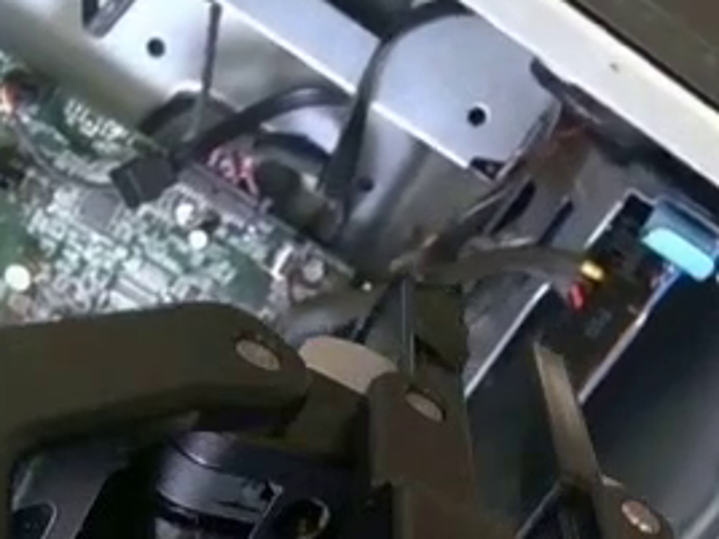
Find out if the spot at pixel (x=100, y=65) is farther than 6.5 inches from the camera Yep.
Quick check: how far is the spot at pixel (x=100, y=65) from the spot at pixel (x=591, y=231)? Roughly 8.0 inches in a straight line.
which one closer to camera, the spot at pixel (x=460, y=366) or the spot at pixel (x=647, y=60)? Going with the spot at pixel (x=460, y=366).
